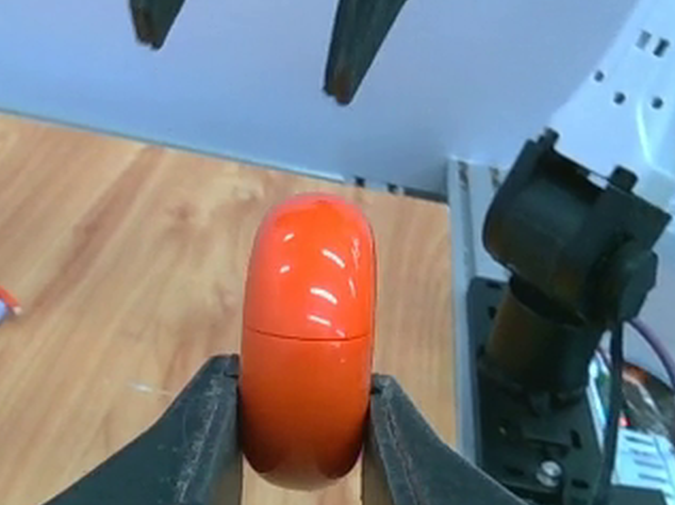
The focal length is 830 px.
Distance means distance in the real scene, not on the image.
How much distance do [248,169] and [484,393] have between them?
30.5 centimetres

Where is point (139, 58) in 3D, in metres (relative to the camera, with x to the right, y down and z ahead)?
(-0.183, -0.178, 0.767)

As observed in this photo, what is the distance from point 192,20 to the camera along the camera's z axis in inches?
29.28

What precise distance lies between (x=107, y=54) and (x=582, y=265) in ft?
1.70

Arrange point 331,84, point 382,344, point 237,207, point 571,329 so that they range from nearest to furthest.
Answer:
point 331,84 → point 571,329 → point 382,344 → point 237,207

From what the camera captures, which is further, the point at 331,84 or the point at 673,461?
the point at 673,461

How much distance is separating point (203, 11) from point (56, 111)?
18.3 cm

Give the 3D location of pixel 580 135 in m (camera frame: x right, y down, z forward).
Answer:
(0.122, -0.059, 0.428)

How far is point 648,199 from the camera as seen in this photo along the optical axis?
420 mm

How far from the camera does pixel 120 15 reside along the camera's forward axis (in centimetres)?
74.8

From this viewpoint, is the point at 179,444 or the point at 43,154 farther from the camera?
the point at 43,154

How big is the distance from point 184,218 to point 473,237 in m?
0.23

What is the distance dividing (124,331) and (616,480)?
0.962 feet

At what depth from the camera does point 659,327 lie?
606 mm

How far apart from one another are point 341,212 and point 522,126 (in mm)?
668

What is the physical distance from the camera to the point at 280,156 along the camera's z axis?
0.81 m

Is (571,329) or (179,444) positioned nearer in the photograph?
(179,444)

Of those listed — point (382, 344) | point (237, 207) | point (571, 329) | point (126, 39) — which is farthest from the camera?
point (126, 39)

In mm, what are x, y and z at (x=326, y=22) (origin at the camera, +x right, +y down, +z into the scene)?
(-10, -201, 736)

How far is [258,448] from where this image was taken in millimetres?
124

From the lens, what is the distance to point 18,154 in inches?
25.48

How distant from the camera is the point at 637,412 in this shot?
1.682 feet

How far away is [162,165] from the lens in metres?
0.68
